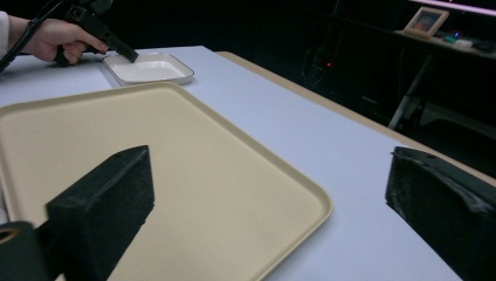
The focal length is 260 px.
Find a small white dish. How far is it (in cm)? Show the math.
Location: (156, 67)
Opposite edges: (109, 68), (190, 68)
Span in pixels = 190 - 109 = 81 px
True span ~ 16.3 cm
Depth = focal length * true span / span in pixels = 260 * 16.3 / 81 = 52.3 cm
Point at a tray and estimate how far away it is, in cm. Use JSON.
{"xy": [241, 207], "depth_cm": 27.2}
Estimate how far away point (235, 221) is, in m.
0.256
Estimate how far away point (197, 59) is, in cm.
66.1
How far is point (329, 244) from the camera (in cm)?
25.2
